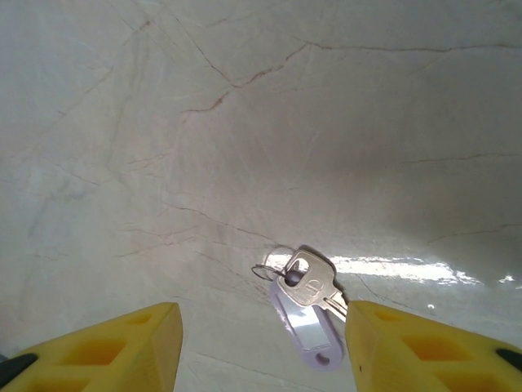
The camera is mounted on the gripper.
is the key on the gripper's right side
yep
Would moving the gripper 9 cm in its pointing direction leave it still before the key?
nope
